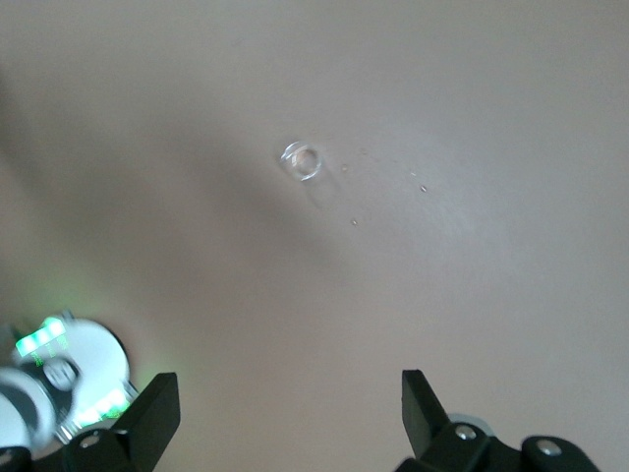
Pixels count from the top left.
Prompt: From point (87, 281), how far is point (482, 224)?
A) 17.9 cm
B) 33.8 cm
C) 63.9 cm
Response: C

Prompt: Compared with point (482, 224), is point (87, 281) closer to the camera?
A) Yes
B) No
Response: B

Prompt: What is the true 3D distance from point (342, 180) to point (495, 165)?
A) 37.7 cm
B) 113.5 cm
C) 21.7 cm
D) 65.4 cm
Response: C

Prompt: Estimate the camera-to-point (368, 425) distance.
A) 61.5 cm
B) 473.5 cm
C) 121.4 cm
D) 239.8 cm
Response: A

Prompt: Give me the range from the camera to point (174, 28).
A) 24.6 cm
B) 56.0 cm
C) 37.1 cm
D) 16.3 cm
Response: B

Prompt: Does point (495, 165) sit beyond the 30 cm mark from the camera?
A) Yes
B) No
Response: A

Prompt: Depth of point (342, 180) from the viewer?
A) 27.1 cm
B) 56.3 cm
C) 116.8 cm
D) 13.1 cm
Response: B

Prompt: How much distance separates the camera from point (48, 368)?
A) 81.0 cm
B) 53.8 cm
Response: B

